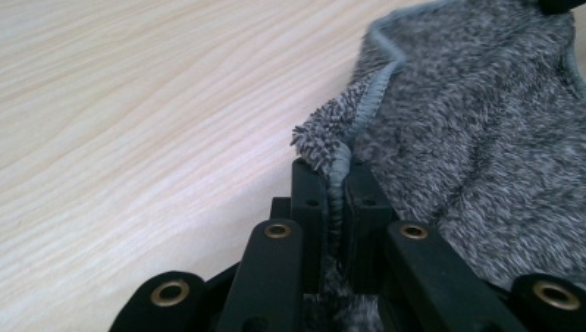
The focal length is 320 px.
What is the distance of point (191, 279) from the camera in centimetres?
6.3

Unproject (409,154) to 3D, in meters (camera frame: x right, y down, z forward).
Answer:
(0.064, -0.006, 0.173)

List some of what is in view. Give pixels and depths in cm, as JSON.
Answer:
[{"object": "cloth", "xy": [486, 137], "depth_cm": 18.0}]

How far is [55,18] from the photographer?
233mm

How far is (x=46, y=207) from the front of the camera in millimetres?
161

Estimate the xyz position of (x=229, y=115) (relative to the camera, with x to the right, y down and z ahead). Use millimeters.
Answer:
(-38, -31, 193)

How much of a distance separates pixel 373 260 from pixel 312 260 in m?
0.016

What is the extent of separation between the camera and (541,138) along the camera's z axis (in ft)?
0.589

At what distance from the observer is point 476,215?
15.5 cm

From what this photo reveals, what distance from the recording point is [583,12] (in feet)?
0.838

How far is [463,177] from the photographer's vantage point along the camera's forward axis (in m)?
0.168

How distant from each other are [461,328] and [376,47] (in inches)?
7.11

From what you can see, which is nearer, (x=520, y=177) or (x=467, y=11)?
(x=520, y=177)

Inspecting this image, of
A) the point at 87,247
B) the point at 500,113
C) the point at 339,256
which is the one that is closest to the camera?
the point at 339,256

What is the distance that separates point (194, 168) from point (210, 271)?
5.7 cm

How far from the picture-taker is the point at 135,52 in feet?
0.713

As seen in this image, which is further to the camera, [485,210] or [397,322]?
[485,210]
